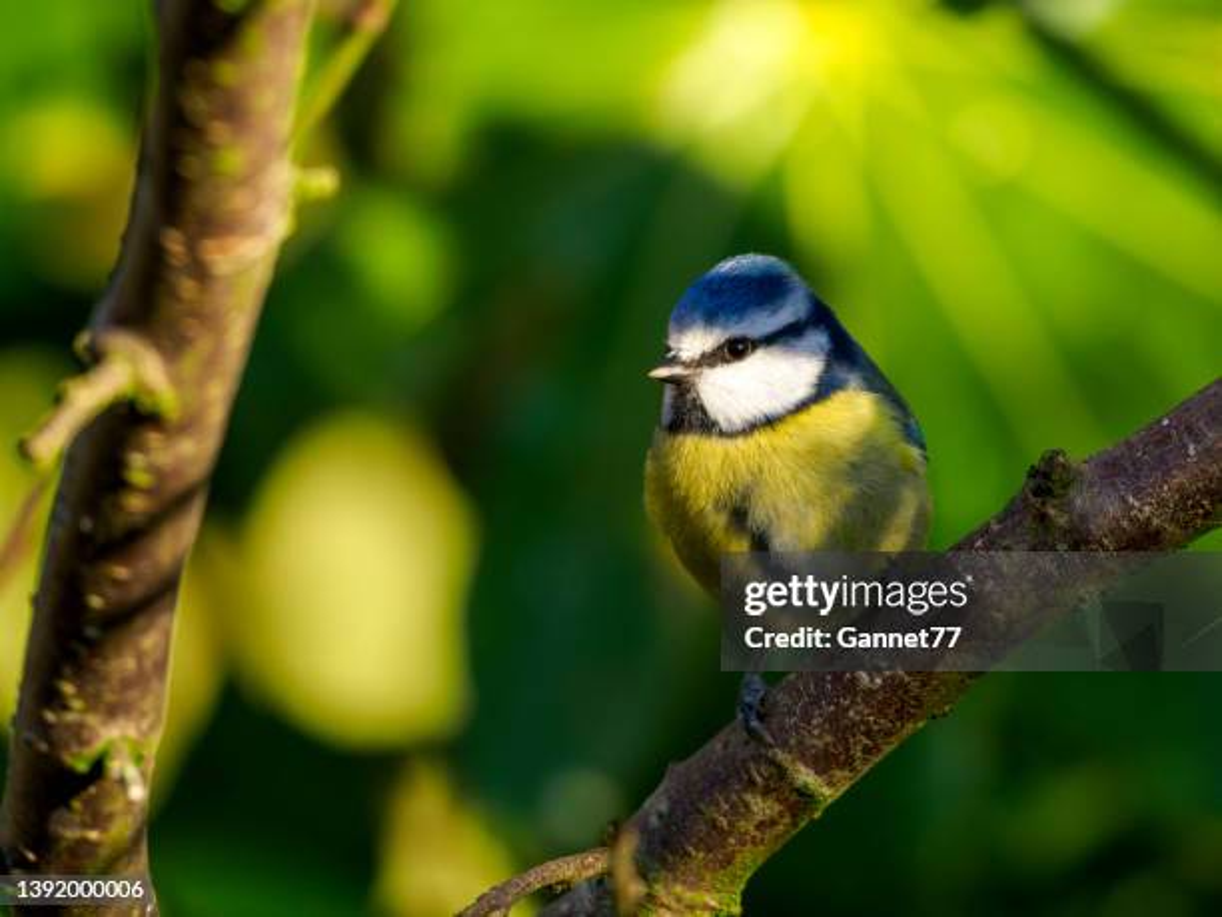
The estimated depth of the blue tit from the camera is 41.6 centimetres.
Looking through the camera, the spot at pixel x=310, y=376 is about 49.2 centimetres away.
Straight-line distance, the blue tit at pixel x=777, y=430 to the blurred leaf at pixel x=356, y=586: 12.1 centimetres.
By my estimate, the blurred leaf at pixel x=356, y=586 is 50.3 centimetres from the camera.
The spot at pixel x=973, y=474 sits 44.8 centimetres from the camera.
The spot at pixel x=687, y=264 lies at roughly 45.0 centimetres from the camera.
The camera is separated from the spot at pixel x=677, y=358 by 42.4 centimetres.
